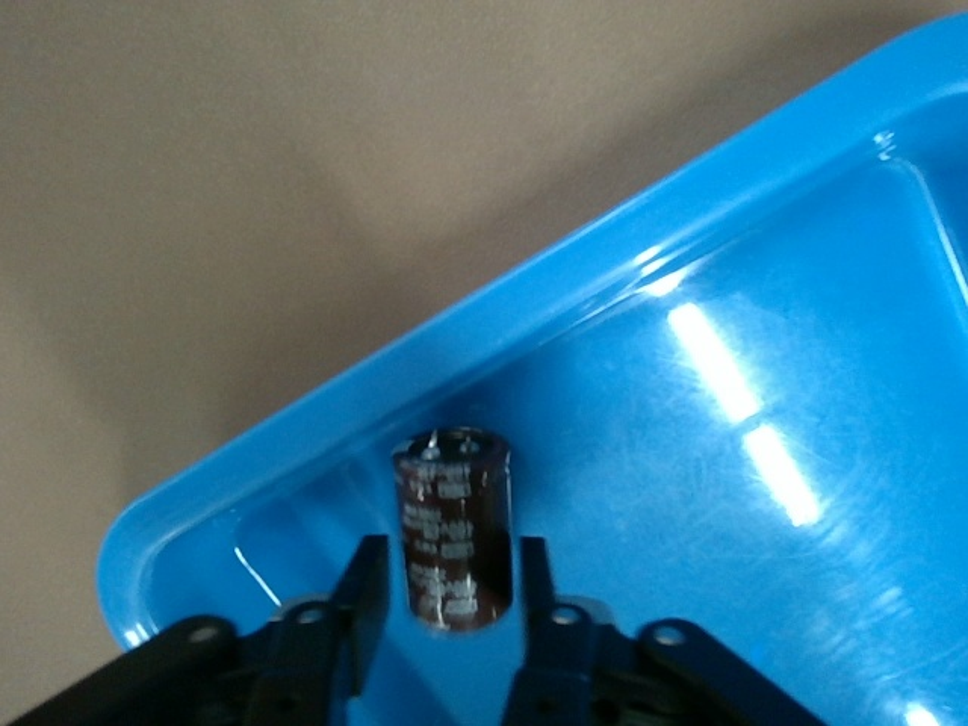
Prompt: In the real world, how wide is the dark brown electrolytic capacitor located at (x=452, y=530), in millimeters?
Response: 26 mm

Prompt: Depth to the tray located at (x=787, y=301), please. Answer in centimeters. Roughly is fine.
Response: 15 cm

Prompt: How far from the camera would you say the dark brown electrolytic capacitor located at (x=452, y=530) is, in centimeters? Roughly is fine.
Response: 13 cm

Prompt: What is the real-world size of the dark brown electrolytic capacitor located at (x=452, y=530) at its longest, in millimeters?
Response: 49 mm

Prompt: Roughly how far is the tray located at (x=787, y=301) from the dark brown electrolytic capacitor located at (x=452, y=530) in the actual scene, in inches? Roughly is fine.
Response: 4 in

